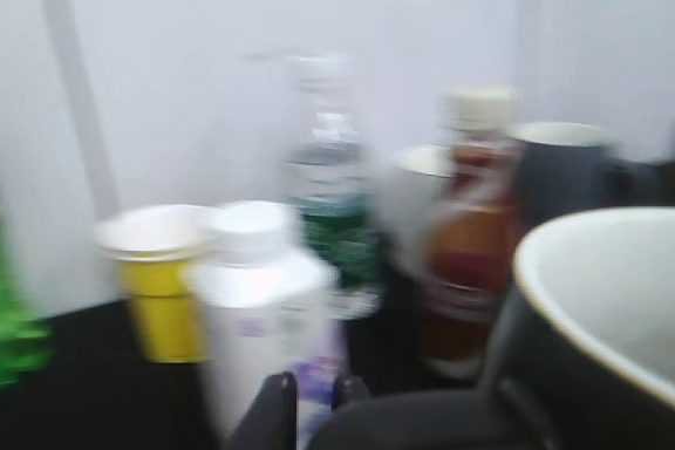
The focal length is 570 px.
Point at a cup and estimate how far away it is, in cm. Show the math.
Location: (152, 243)
Endpoints: (152, 206), (152, 360)
Span in the image = 360 - 206 = 154 px
True span: about 9.9 cm
Depth = focal length * true span / span in the image = 570 * 9.9 / 154 = 36.6 cm
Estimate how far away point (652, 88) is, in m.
0.64
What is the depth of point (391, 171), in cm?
51.8
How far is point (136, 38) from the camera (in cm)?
37.9
